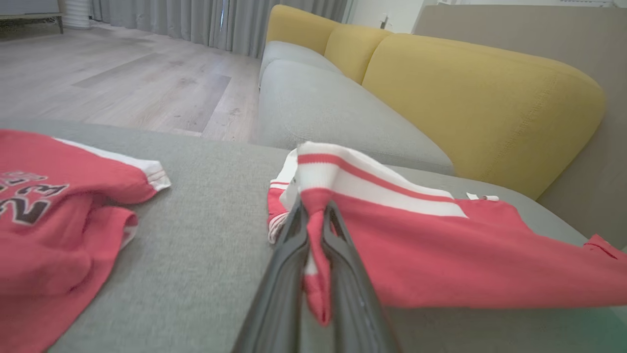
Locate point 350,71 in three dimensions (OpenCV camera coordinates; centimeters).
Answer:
(26.3, -82.7, 171.0)

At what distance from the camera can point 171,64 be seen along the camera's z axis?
192.9cm

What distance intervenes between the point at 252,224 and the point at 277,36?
8.922 feet

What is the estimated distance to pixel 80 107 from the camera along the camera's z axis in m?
1.036

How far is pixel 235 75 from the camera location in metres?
2.169

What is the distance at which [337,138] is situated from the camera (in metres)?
0.601

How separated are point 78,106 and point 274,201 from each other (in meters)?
1.347

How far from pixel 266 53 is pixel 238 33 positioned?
5.263 feet

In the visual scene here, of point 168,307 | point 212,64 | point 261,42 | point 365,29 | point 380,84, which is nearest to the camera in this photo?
point 168,307

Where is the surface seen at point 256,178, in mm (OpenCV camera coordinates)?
(-70, -10, 297)

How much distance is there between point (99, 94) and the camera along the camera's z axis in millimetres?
1186

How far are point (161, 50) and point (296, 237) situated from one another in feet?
9.538

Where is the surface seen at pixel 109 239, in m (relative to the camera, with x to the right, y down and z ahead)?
(-0.143, 0.036, 0.163)

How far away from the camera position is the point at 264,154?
36.0 centimetres

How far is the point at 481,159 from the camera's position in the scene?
70.6 cm

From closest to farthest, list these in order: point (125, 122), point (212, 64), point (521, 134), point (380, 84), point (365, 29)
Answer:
point (521, 134) → point (125, 122) → point (380, 84) → point (365, 29) → point (212, 64)

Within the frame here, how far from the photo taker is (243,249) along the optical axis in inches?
8.03

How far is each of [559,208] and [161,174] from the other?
1.059 metres

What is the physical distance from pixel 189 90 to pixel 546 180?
1871 millimetres

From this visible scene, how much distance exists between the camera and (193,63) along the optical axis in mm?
2148

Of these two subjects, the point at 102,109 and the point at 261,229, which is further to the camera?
the point at 102,109

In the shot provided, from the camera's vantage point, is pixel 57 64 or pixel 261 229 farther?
pixel 57 64
